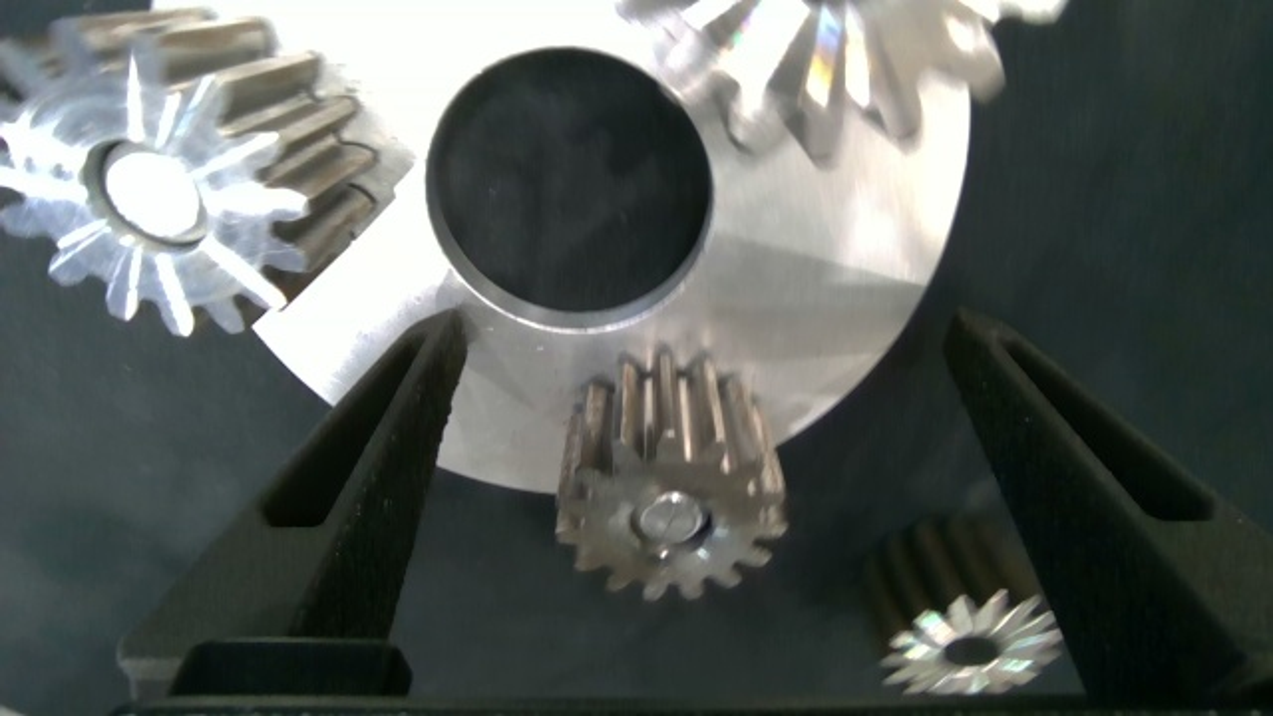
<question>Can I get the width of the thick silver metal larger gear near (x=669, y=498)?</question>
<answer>~38 millimetres</answer>
